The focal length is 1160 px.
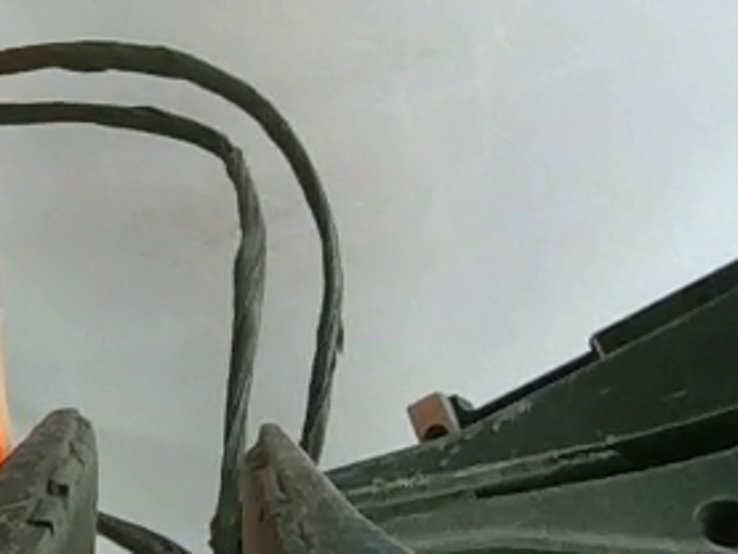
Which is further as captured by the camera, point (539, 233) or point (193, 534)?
point (193, 534)

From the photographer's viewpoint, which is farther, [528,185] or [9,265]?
[9,265]

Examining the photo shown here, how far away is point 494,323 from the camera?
2.280ft

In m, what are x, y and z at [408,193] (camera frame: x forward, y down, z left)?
(0.678, -0.048, -0.020)

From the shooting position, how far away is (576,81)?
0.639 m

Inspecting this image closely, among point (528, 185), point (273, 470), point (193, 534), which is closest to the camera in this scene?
point (273, 470)

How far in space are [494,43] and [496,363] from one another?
18.8 cm

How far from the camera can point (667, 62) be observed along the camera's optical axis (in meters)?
0.628

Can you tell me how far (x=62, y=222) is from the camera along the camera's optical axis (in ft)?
2.369

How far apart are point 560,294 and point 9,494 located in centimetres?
59.4

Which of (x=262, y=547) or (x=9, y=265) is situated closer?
(x=262, y=547)

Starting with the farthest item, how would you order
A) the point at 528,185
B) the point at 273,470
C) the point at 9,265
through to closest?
the point at 9,265 → the point at 528,185 → the point at 273,470

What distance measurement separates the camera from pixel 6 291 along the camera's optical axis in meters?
0.747

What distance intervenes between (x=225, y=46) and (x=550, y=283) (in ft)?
0.756

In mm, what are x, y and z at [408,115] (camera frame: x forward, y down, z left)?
(662, -90, -20)

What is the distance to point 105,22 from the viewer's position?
673 millimetres

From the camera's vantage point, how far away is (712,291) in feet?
0.769

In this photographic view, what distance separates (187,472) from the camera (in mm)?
777

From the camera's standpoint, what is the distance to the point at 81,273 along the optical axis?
0.733 meters

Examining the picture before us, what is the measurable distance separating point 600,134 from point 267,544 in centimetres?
56.0

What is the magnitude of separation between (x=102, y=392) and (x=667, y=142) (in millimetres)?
388

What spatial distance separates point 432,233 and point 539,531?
0.494 m

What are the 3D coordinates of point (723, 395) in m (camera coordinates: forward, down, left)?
(0.210, 0.020, -0.060)
